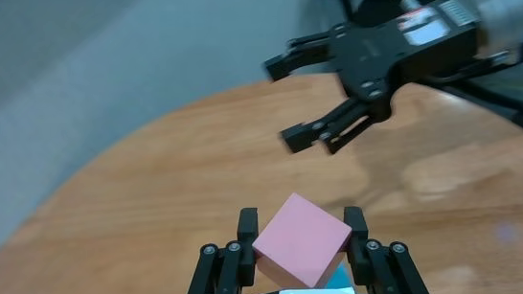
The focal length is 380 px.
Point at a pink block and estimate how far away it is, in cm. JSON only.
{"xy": [297, 248], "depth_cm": 15.2}
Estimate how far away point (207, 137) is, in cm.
46.3
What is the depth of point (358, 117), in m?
0.242
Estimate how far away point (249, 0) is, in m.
0.906
